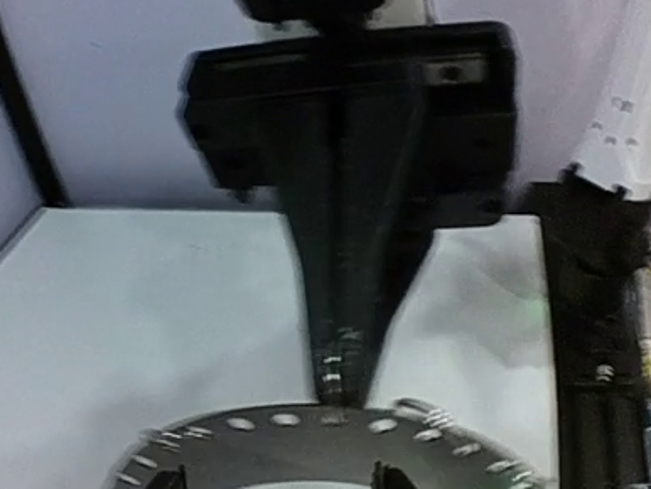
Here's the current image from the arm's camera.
Looking through the camera, point (247, 193) is about eight inches away.
Seen from the camera, point (548, 152) lies at a depth of twenty-six inches.
For point (533, 353) versus point (503, 226), closer to the camera is point (533, 353).
The camera's distance to point (83, 63) is greater than its distance to point (265, 446) by twenty-three inches.
The photo places point (159, 329) at a depth of twenty-three inches.
Going straight from point (247, 193) to point (83, 63) covers twenty-five inches.
